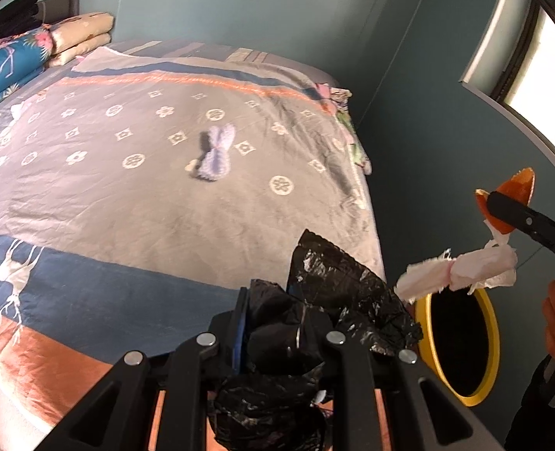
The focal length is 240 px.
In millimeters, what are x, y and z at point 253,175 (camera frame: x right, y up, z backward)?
(-45, 93, -440)

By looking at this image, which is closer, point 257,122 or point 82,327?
point 82,327

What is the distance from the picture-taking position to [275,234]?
0.37 metres

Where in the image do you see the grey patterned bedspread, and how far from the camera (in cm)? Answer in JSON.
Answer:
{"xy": [113, 204], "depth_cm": 31.7}

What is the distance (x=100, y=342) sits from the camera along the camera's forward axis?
0.19 m

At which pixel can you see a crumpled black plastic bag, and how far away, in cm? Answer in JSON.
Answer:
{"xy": [331, 282], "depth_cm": 12.3}

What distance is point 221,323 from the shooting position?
9.0cm

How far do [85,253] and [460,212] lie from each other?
921 millimetres

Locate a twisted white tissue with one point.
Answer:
(459, 270)

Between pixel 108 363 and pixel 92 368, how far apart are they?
0.02 meters

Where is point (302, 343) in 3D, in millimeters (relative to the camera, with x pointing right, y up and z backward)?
(9, -41, -76)

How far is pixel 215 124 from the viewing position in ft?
1.62

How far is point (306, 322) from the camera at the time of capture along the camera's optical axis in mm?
87

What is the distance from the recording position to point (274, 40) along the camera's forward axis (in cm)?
122.6

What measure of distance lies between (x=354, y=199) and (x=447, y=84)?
83.9 cm

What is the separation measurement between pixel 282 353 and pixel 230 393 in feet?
0.07

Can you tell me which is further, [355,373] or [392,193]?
[392,193]

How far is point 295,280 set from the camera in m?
0.13

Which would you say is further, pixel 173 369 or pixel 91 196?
pixel 91 196

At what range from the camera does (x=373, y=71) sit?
1.29 m
